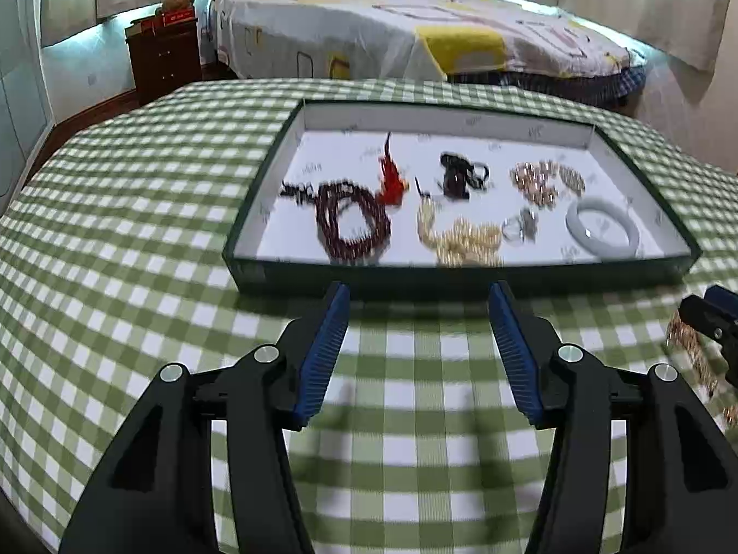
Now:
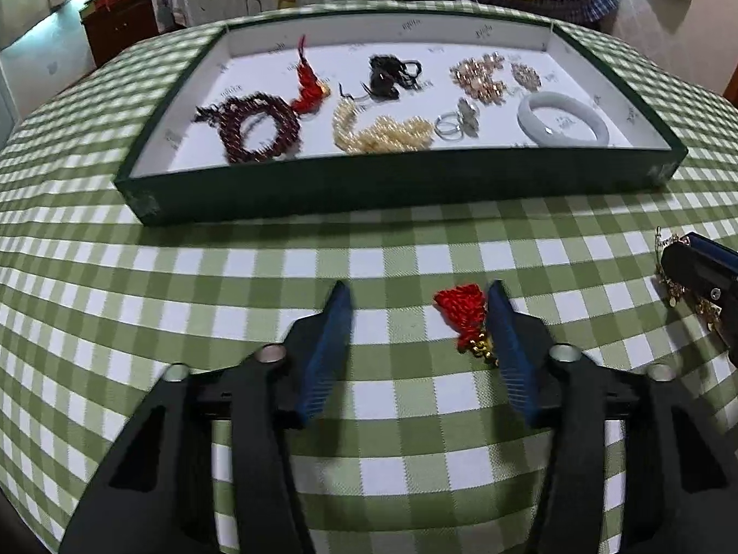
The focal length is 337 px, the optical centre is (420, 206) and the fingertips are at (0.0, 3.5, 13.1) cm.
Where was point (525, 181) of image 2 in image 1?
[573, 281]
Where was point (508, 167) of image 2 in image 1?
[565, 275]
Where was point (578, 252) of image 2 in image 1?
[610, 339]
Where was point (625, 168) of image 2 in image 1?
[650, 269]
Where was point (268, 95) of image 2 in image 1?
[355, 184]
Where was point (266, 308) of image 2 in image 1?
[372, 380]
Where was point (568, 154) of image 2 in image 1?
[610, 265]
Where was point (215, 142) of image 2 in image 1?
[306, 222]
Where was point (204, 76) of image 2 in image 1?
[287, 150]
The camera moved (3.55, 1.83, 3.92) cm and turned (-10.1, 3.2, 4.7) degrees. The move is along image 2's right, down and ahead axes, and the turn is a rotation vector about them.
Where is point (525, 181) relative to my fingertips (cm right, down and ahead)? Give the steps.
Match in image 1: (573, 281)
Lens distortion: too large to triangulate
Depth: about 15.8 cm
Right of the camera: about 5.1 cm
Down from the camera: about -1.2 cm
Offset = (right, down, depth) - fingertips = (5.1, -1.2, 15.8) - (0.0, 3.5, 13.1) = (5.1, -4.7, 2.7) cm
Between the fingers? no
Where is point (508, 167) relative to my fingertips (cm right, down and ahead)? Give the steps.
Match in image 1: (565, 275)
Lens distortion: too large to triangulate
Depth: about 14.8 cm
Right of the camera: about 4.0 cm
Down from the camera: about -1.8 cm
Offset = (right, down, depth) - fingertips = (4.0, -1.8, 14.8) - (0.0, 3.5, 13.1) = (4.0, -5.3, 1.7) cm
Between the fingers? no
